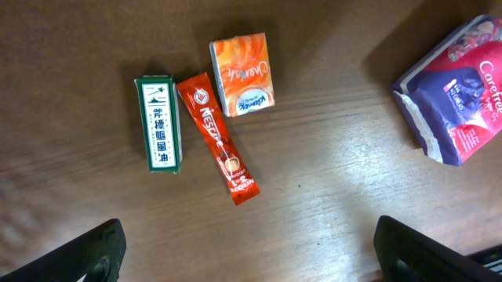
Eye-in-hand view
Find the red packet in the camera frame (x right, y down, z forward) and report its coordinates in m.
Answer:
(-0.059, -0.054, 0.259)
